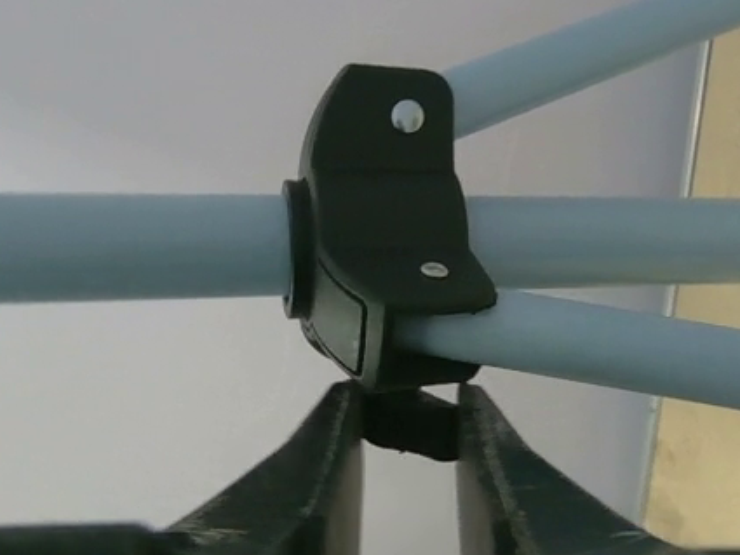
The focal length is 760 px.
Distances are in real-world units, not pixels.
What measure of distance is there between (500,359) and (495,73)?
0.06 metres

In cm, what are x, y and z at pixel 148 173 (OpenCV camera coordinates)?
(-14.6, -6.9, 51.5)

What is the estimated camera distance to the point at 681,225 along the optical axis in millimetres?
157

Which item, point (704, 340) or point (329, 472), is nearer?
point (329, 472)

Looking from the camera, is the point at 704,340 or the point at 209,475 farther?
the point at 209,475

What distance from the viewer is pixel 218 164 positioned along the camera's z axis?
1.713 feet

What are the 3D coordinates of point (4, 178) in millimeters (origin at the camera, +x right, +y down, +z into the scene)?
(-232, -63, 498)

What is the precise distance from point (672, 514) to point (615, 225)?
0.49 meters

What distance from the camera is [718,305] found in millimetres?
504

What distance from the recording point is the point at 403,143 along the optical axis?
0.14 m

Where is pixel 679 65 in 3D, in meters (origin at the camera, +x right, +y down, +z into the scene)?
(0.233, -0.160, 0.559)

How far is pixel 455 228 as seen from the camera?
5.10 inches

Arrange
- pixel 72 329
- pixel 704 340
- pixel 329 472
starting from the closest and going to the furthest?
pixel 329 472 → pixel 704 340 → pixel 72 329

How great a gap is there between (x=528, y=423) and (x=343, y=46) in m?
0.34

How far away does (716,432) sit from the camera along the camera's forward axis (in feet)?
1.67

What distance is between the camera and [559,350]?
0.12 meters

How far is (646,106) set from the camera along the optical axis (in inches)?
22.54

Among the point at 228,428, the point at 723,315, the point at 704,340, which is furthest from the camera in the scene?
the point at 228,428

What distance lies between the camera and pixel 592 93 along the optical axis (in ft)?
1.85

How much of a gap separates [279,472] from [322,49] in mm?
454

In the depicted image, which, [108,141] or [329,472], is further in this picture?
[108,141]

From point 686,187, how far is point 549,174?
0.10 meters

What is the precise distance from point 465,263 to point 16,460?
0.52 meters
